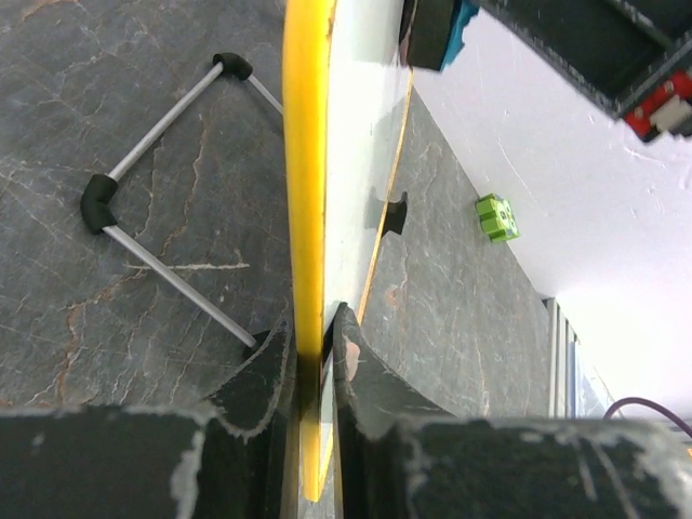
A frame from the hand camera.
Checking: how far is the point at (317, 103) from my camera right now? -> Around 6.2 cm
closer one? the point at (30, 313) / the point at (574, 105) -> The point at (30, 313)
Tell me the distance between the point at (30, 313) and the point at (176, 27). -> Around 18.1 cm
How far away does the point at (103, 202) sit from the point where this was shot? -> Around 19.2 cm
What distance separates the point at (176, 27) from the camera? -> Around 25.9 cm
